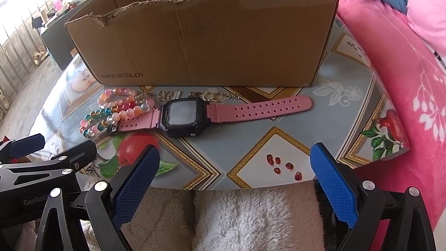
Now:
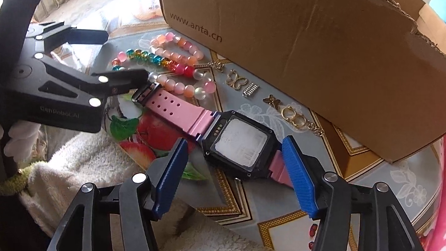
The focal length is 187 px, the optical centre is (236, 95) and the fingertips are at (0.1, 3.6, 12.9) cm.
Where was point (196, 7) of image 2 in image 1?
[115, 62]
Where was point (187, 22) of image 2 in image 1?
[115, 75]
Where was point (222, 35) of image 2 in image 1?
[141, 71]
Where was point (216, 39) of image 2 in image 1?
[138, 76]
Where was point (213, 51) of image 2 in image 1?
[141, 86]
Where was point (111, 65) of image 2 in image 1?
[79, 133]
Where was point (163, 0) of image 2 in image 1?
[91, 68]
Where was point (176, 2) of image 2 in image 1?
[101, 65]
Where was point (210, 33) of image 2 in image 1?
[133, 74]
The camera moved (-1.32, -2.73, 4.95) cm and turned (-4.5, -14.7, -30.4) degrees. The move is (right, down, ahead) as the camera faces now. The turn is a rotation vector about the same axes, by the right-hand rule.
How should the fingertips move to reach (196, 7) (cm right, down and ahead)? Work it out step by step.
Same point in image 1: (115, 62)
Lens distortion: too large to triangulate
Depth: about 13.4 cm
Right of the camera: about -3.2 cm
Down from the camera: about -7.0 cm
Offset = (right, down, depth) - fingertips = (-3.2, -7.0, 13.4) - (0.1, 3.6, 12.9) = (-3.3, -10.6, 0.5) cm
Between the fingers? no
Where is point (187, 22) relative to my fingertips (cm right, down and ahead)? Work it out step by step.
Same point in image 1: (115, 75)
Lens distortion: too large to triangulate
Depth: about 15.5 cm
Right of the camera: about -4.4 cm
Down from the camera: about -6.6 cm
Offset = (right, down, depth) - fingertips = (-4.4, -6.6, 15.5) - (0.1, 3.6, 12.9) = (-4.5, -10.2, 2.6) cm
Between the fingers? no
